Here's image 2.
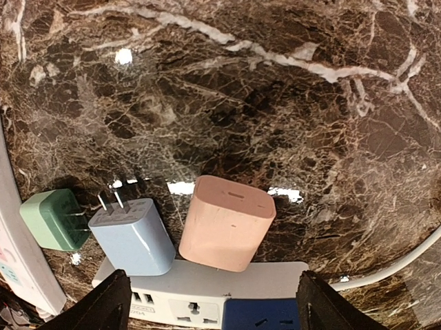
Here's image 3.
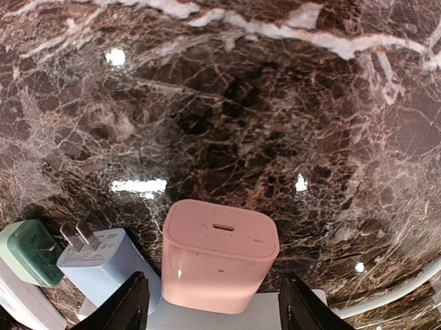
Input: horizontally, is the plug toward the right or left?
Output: Left.
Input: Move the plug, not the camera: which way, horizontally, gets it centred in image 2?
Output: Right.
